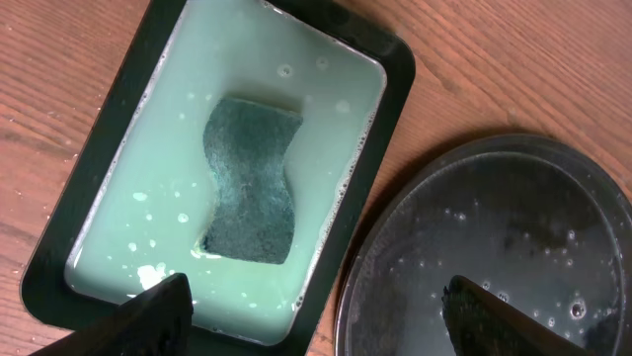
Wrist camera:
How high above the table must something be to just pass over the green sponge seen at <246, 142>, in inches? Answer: 1.1 in.
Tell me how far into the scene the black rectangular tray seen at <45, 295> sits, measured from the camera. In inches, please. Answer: 8.2 in.
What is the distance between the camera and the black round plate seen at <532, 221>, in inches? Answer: 12.9 in.
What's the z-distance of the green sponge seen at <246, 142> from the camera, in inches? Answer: 8.9 in.
